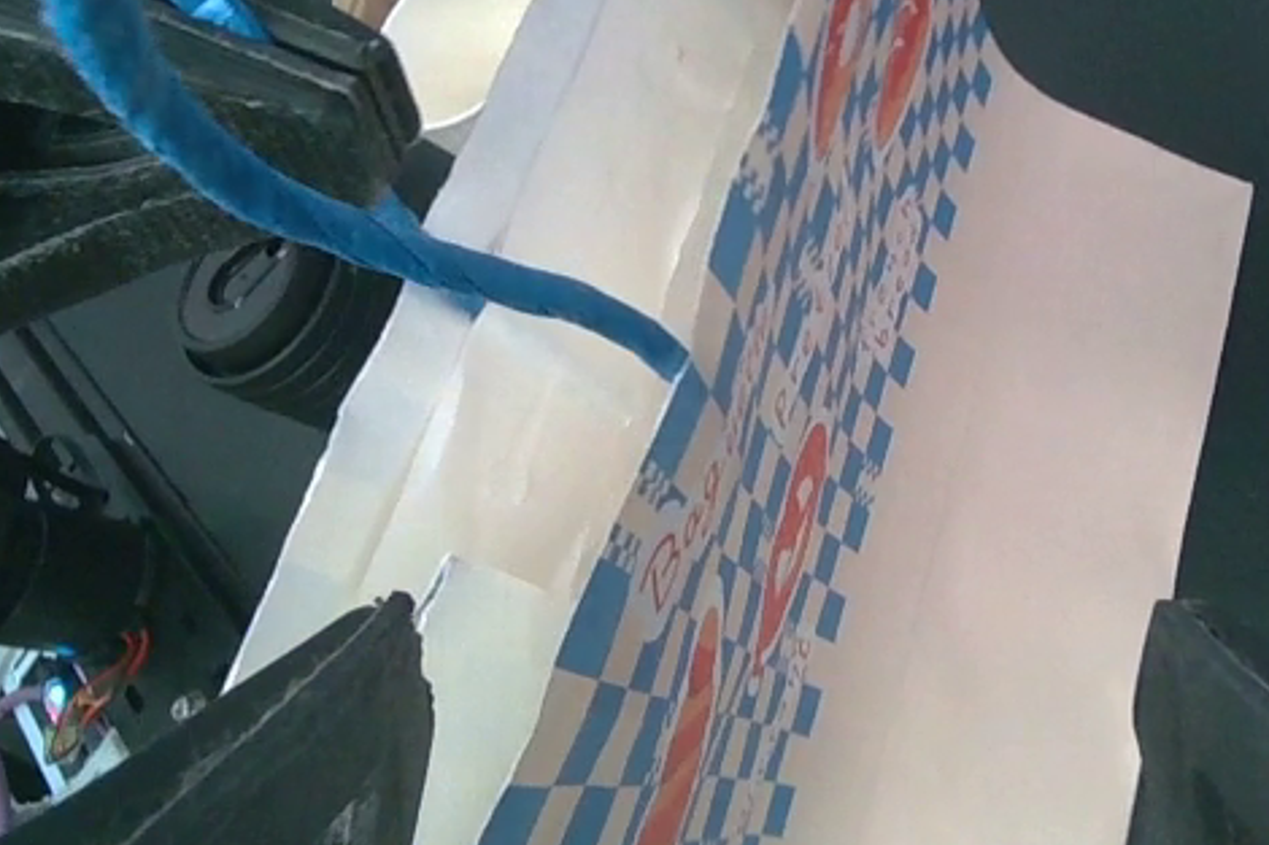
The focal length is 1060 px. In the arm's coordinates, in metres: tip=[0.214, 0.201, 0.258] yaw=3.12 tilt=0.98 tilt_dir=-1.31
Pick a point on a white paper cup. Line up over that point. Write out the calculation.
White paper cup: pixel (454, 17)
Spot straight below the gripper: (1124, 770)
Offset right in the image ~ -0.207 m
Offset up in the image ~ 0.277 m
Image right, in the arm's axes = (cos(yaw), sin(yaw)) = (cos(3.12), sin(3.12)) = (-1.000, 0.022)
Image up, in the arm's axes = (-sin(yaw), cos(yaw)) = (-0.022, -1.000)
Move = offset right * image right + offset up * image up = -0.207 * (-1.000, 0.022) + 0.277 * (-0.022, -1.000) = (0.201, -0.282) m
Target = tip + move = (0.214, 0.201) + (0.201, -0.282) = (0.415, -0.081) m
Distance to move = sqrt(0.201**2 + (-0.282)**2) = 0.346 m
Lined up before the move (within 0.02 m)? 0.346 >= 0.02, so no
